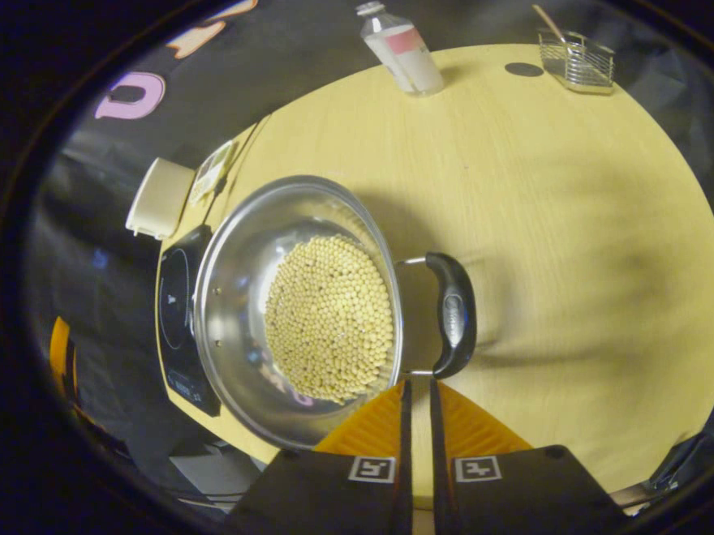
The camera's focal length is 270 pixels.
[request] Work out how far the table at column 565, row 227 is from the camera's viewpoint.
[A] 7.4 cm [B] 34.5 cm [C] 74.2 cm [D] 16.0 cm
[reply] D
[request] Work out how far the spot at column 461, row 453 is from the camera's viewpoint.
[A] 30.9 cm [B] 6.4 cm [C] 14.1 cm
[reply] B
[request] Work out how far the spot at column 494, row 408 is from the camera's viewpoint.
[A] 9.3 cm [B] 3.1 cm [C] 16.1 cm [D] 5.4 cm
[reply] C
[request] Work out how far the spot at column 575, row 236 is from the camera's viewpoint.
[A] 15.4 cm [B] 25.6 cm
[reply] A
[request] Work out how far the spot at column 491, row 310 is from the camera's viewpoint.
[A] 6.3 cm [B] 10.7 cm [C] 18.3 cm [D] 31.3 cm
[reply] C
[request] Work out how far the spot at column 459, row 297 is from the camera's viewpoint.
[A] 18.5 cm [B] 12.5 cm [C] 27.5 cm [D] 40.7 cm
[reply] B
